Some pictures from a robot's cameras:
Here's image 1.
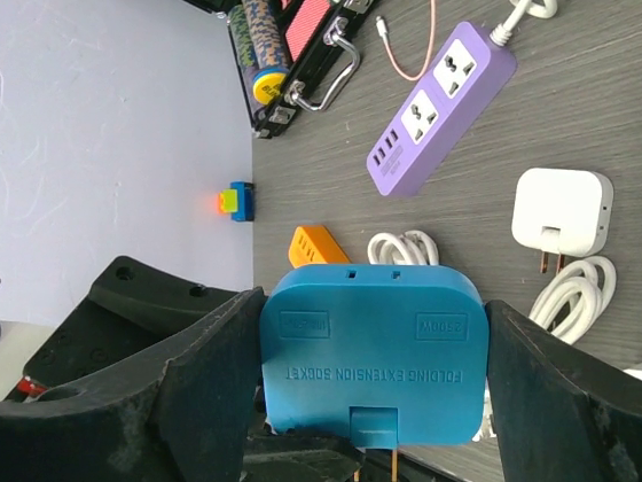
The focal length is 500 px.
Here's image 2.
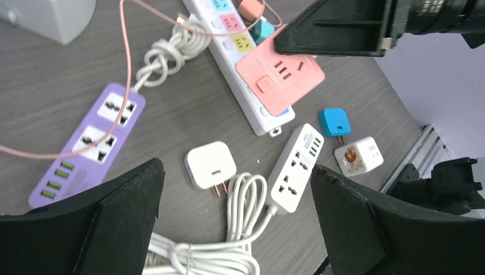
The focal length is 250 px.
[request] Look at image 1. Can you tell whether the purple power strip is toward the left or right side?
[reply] right
